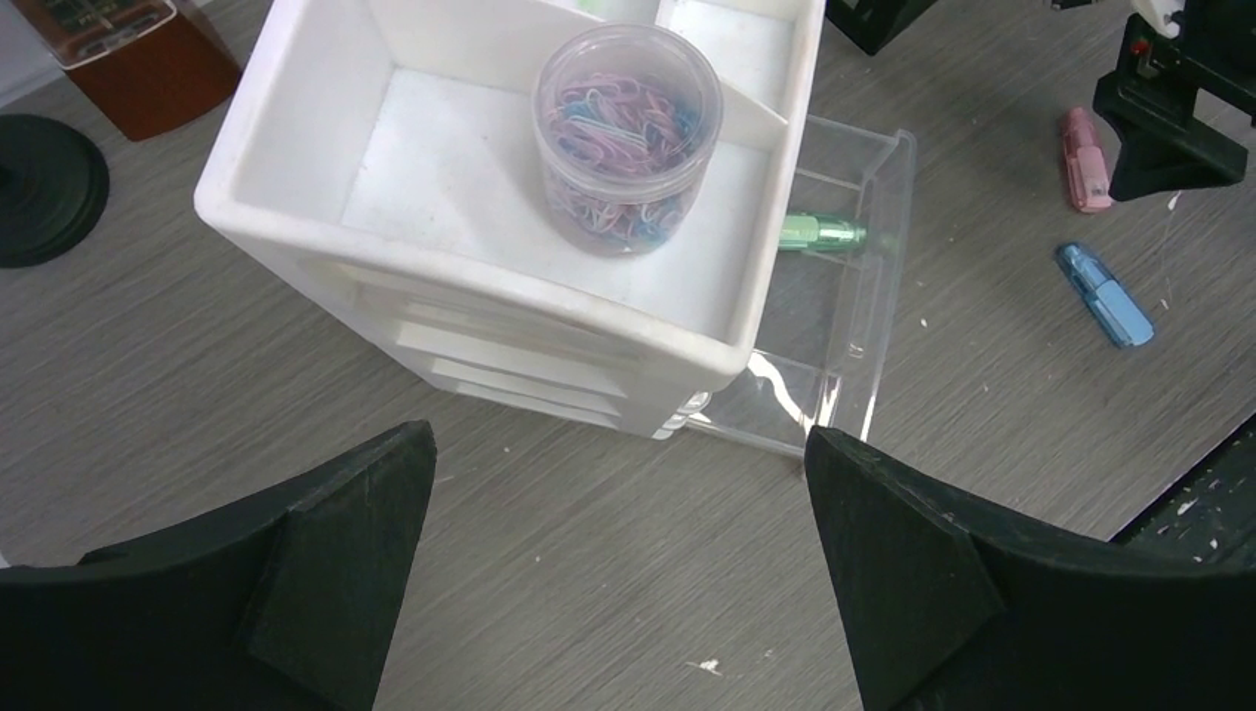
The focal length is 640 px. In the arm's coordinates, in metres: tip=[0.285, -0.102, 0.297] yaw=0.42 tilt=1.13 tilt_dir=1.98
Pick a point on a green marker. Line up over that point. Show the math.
Green marker: pixel (822, 233)
Going straight down, the gripper lands at: (608, 494)
Offset right in the picture ~ 0.148 m
Offset up in the picture ~ 0.178 m
Picture right, in the arm's axes = (cos(yaw), sin(yaw)) = (cos(0.42), sin(0.42)) = (0.913, 0.408)
Picture up, in the arm's axes = (-sin(yaw), cos(yaw)) = (-0.408, 0.913)
Move = offset right * picture right + offset up * picture up = 0.148 * (0.913, 0.408) + 0.178 * (-0.408, 0.913) = (0.062, 0.223) m
Target = tip + move = (0.285, -0.102) + (0.062, 0.223) = (0.347, 0.121) m
Distance to move = sqrt(0.062**2 + 0.223**2) = 0.231 m
Lined up before the move (within 0.02 m)? 0.231 >= 0.02, so no
